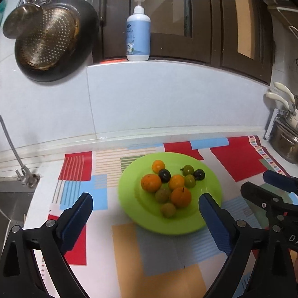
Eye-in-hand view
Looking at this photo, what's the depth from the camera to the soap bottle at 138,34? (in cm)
That's 25.1 cm.
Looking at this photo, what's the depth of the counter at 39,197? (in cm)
That's 25.2 cm.
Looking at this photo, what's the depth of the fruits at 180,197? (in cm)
That's 23.8 cm.
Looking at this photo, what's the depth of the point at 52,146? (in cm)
That's 35.1 cm.
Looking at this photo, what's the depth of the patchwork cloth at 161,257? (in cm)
That's 17.5 cm.
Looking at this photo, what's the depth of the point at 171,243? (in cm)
That's 19.4 cm.
